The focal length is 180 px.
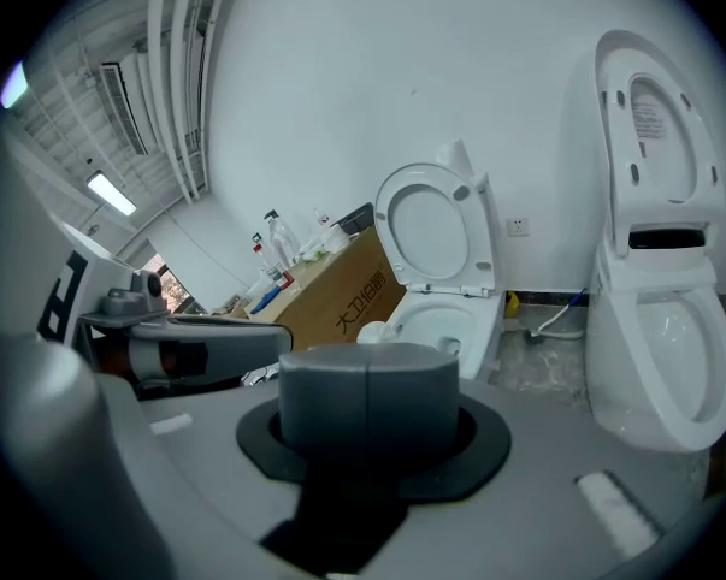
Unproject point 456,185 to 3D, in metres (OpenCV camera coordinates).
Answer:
(0.210, -0.235, 0.341)

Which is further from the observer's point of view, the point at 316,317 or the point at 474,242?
the point at 316,317

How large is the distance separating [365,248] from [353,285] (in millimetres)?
180

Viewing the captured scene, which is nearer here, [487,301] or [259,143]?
[487,301]

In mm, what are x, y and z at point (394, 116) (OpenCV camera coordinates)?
(108, -651, 507)

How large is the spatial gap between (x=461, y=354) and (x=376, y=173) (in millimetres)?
839

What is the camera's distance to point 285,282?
0.644m

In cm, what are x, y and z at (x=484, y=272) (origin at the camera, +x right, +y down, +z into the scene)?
(32.4, -4.5, 42.3)

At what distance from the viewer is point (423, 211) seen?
0.454 meters

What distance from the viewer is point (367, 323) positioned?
830 mm

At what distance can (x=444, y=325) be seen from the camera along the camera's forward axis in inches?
24.96

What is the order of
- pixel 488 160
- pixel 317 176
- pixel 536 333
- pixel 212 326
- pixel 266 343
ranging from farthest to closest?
pixel 317 176, pixel 536 333, pixel 488 160, pixel 266 343, pixel 212 326

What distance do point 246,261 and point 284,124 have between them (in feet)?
10.153

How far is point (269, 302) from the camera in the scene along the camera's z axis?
0.788 m

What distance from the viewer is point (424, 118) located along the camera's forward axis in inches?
18.11

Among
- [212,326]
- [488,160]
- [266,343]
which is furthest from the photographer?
[488,160]

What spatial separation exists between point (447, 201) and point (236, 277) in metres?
3.871

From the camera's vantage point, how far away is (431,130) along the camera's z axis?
48.0 centimetres

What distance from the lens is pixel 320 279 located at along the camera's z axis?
2.225 feet

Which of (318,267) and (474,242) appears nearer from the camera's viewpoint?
(474,242)

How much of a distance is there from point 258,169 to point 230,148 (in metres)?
0.550

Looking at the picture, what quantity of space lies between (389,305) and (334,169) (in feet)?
2.587

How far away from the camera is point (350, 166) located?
79.3 centimetres
